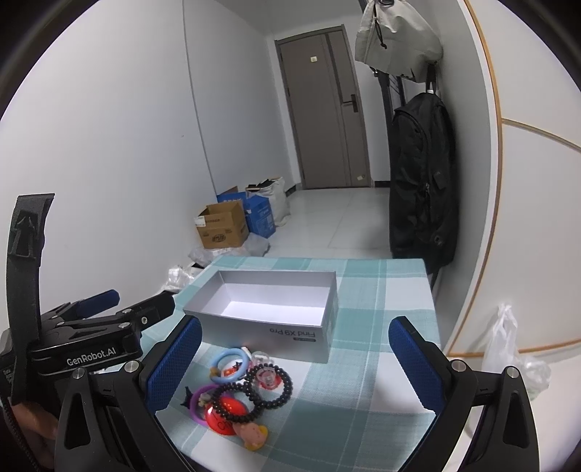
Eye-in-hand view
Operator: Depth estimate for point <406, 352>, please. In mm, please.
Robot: approximately 80mm
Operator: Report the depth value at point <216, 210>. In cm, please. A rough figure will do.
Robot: approximately 130cm
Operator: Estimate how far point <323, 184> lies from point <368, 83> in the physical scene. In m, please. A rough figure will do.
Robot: approximately 1.32m
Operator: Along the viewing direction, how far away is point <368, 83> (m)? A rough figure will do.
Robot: approximately 1.75m
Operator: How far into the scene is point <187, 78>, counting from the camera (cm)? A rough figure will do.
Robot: approximately 99cm
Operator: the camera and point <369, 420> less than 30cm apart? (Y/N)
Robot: Y
